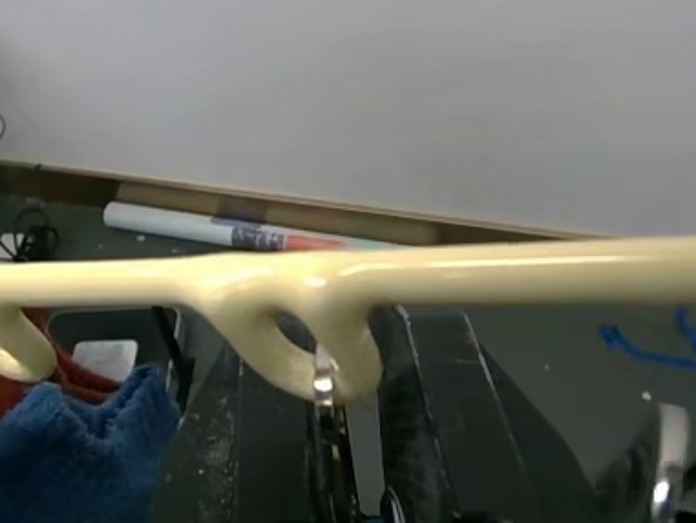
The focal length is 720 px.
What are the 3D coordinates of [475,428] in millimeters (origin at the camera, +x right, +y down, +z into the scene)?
(12, 16, 68)

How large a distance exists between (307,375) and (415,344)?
13 mm

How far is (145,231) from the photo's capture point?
4.136ft

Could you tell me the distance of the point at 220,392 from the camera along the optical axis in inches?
2.82

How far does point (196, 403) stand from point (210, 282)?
0.044 feet

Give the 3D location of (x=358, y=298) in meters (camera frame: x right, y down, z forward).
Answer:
(0.001, 0.003, 0.064)

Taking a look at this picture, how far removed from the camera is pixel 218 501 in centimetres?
6.2

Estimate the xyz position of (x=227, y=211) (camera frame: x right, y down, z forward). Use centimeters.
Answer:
(-21.1, -8.5, 122.4)

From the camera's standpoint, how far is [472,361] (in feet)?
0.249

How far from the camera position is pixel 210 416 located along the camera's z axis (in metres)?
0.069

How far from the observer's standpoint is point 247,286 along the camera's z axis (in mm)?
65

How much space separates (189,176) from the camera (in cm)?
117.9

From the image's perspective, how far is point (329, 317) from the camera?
6.5 cm

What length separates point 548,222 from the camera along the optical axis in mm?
1037
